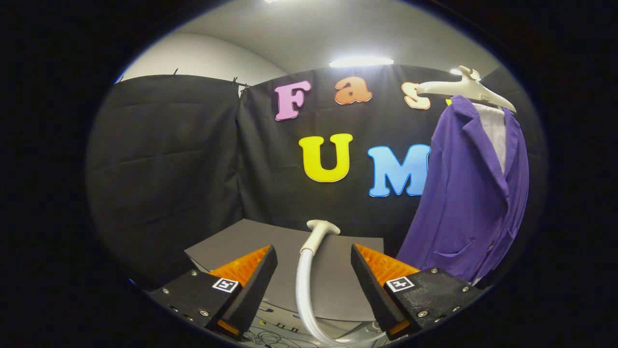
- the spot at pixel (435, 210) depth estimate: 25.7cm.
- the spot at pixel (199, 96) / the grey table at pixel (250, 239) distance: 105.6cm.
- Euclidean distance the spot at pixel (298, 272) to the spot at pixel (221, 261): 22.0cm.
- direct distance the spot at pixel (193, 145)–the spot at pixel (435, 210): 113.5cm.
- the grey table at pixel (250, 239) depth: 43.0cm.
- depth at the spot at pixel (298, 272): 25.8cm.
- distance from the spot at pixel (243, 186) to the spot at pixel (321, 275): 93.6cm.
